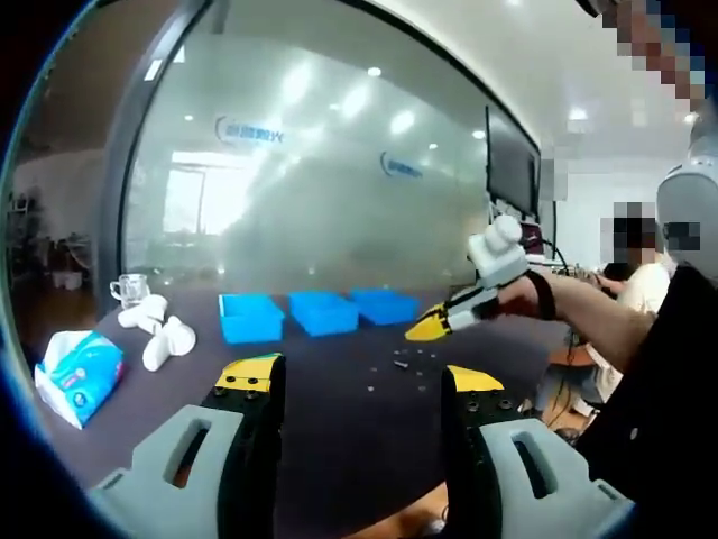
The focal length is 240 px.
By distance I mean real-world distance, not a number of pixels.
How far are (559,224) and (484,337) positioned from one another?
4.00 meters

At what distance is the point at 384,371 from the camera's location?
33.6 centimetres

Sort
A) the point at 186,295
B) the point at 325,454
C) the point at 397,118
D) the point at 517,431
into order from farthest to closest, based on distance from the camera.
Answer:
1. the point at 397,118
2. the point at 186,295
3. the point at 325,454
4. the point at 517,431

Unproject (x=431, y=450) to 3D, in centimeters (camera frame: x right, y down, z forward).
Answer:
(6.5, 18.7, 17.0)

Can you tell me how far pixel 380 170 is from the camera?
2.998 feet

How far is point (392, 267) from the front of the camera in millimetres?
1004

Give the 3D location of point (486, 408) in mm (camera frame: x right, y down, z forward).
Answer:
(43, 52, 64)

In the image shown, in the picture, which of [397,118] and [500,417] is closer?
[500,417]

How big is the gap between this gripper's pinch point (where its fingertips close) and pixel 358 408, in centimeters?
17.2

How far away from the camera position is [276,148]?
676 mm

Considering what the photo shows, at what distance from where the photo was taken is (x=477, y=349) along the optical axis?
411mm

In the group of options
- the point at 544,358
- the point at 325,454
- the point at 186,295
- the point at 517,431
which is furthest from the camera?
the point at 186,295

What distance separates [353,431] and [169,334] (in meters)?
0.31

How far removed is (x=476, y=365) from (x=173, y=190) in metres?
0.87

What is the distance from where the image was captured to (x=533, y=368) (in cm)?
31.1

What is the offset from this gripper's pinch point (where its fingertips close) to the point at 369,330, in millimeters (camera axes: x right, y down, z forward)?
(12, 105, 380)

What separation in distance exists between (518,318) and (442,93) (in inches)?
48.96

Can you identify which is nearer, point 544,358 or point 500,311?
point 500,311

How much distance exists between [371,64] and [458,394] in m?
1.19

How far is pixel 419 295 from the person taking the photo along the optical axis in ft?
2.95

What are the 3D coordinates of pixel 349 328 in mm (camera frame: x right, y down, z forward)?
(-34, 146, 489)

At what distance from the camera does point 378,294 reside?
27.27 inches

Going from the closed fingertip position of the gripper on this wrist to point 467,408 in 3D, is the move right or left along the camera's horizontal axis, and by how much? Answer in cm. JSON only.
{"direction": "right", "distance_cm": 3.8}

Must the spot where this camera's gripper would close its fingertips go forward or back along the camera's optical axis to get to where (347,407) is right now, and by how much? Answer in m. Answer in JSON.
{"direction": "forward", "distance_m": 0.117}

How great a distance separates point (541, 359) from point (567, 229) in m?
3.95

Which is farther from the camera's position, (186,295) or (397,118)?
(397,118)

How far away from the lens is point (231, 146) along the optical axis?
23.37 inches
